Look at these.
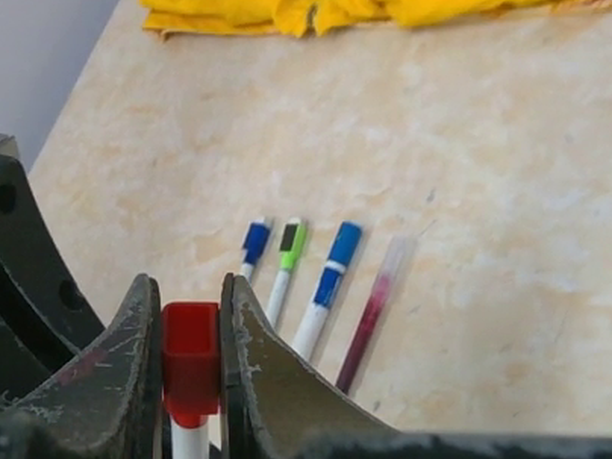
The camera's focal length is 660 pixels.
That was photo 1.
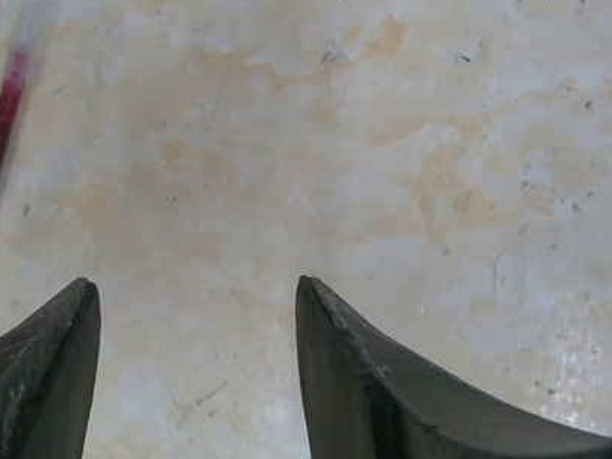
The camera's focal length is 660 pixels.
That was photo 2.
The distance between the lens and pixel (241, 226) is thirty centimetres.
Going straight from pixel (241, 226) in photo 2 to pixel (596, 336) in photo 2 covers fifteen centimetres.
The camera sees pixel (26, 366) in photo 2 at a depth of nine centimetres.
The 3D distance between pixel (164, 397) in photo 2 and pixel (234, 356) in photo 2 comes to four centimetres.
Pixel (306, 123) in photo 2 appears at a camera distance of thirty centimetres.
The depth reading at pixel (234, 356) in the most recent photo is thirty centimetres.
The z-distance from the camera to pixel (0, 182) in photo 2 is thirty-two centimetres.
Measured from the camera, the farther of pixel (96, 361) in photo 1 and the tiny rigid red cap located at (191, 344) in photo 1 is the tiny rigid red cap located at (191, 344) in photo 1.
